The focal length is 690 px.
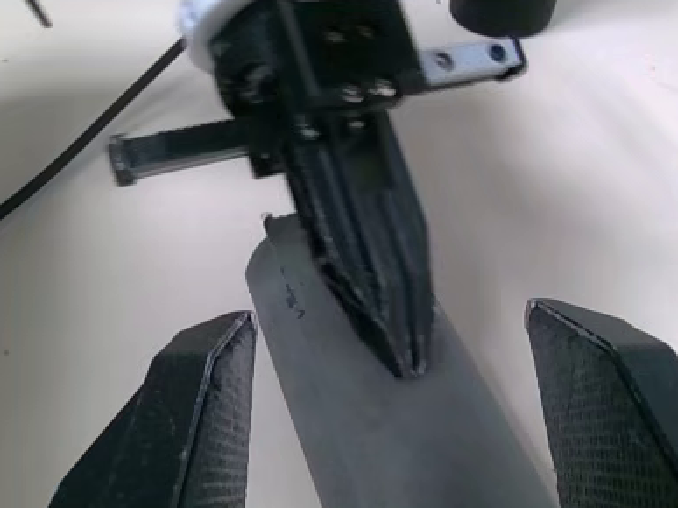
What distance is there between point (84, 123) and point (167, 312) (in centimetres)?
13.4

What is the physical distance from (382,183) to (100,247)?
0.15 metres

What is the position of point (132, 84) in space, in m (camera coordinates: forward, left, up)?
(0.359, 0.107, 0.087)

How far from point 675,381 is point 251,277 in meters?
0.17

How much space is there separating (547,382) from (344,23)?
0.362 ft

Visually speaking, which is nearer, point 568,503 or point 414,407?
point 568,503

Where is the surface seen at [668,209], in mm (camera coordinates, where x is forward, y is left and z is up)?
(298, -141, 19)

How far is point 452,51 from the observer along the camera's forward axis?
8.03 inches

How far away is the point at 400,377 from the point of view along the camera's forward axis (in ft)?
0.56

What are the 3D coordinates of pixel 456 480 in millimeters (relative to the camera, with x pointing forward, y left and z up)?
(149, -26, -50)

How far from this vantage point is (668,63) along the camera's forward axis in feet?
1.26

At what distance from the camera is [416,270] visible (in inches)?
6.83

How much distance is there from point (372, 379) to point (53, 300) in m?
0.15

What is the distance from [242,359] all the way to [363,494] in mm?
73

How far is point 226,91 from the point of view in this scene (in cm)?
19.4

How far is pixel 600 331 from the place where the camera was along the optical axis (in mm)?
82

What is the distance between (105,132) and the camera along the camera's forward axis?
13.00 inches

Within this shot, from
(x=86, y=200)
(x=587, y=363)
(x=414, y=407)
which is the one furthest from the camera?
(x=86, y=200)

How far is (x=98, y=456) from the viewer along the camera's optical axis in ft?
0.21

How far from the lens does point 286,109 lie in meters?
0.18

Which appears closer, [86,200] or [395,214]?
[395,214]

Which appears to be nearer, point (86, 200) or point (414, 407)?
point (414, 407)

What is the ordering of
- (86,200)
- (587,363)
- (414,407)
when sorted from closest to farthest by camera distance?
(587,363) < (414,407) < (86,200)
